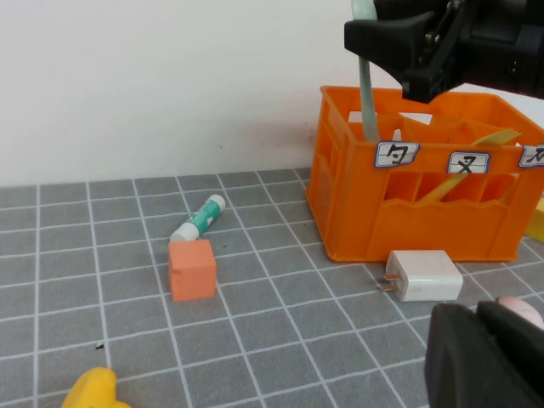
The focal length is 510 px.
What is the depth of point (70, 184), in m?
0.60
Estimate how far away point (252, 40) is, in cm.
57.5
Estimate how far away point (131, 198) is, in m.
0.59
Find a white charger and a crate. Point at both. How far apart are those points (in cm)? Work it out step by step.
White charger: pixel (420, 275), depth: about 46.0 cm
Crate: pixel (369, 212), depth: about 48.1 cm
Offset in the image plane: about 7.0 cm
Depth offset = 48.1 - 46.0 = 2.1 cm
Distance = sqrt(offset in the image plane^2 + depth offset^2) = sqrt(7.0^2 + 2.1^2) = 7.3 cm
